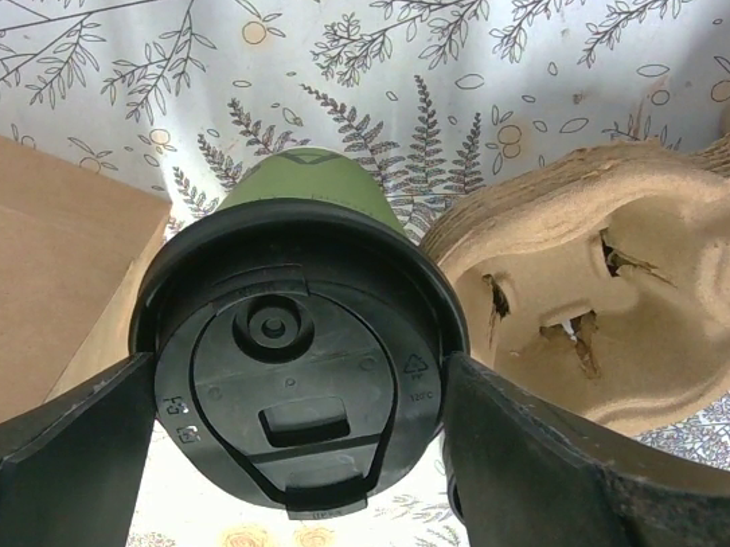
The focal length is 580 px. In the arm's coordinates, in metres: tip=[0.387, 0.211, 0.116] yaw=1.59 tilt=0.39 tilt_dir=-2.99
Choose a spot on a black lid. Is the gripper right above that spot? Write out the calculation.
Black lid: at (300, 319)
Going straight down, the gripper lands at: (296, 364)
Error right in the picture ~ 0.001 m
Error up in the picture ~ 0.019 m
Picture right, in the arm's axes = (cos(yaw), sin(yaw)) = (cos(1.59), sin(1.59)) = (-0.019, 1.000)
Picture up, in the arm's axes = (-sin(yaw), cos(yaw)) = (-1.000, -0.019)
Move = error right * picture right + error up * picture up = 0.001 * (-0.019, 1.000) + 0.019 * (-1.000, -0.019) = (-0.019, 0.001) m
Goal = tip + move = (0.387, 0.211) + (-0.019, 0.001) = (0.368, 0.212) m
Distance to move = sqrt((-0.019)**2 + 0.001**2) = 0.019 m
Lined up (within 0.02 m)? 0.019 < 0.02, so yes
